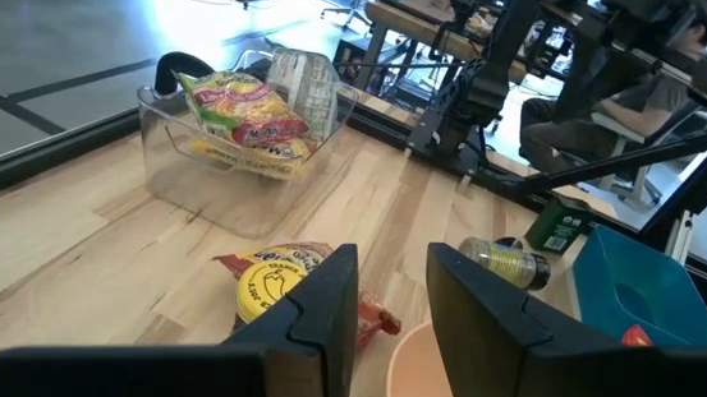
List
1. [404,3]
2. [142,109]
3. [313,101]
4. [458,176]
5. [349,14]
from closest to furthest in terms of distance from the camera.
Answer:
[142,109] → [313,101] → [458,176] → [404,3] → [349,14]

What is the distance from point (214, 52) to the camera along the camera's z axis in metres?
3.064

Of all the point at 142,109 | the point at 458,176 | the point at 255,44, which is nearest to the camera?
the point at 142,109

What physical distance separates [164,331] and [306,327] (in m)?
0.306

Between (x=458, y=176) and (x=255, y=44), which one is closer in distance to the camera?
(x=458, y=176)

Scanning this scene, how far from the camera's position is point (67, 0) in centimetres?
298.5

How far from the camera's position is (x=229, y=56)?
3.095 meters

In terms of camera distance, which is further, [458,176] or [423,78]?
[423,78]

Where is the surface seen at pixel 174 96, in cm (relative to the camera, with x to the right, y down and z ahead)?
(-18.9, -10.8, 43.8)

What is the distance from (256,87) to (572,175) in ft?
1.627

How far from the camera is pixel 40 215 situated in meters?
0.372

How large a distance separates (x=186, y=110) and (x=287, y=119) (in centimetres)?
11.2

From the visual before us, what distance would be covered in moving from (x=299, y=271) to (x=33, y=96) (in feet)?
7.421

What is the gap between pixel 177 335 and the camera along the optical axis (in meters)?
0.323

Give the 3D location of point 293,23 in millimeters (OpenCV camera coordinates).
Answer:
(-627, -1833, 4295)

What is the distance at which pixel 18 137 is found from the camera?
1.705m

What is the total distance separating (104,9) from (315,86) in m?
3.359

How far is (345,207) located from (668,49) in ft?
1.175

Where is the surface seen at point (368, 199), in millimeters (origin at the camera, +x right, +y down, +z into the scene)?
(21, 1, 559)

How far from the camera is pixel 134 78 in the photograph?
2403 mm

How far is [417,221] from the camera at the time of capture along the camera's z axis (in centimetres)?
55.7

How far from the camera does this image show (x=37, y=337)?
290 millimetres

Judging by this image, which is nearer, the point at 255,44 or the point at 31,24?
the point at 31,24
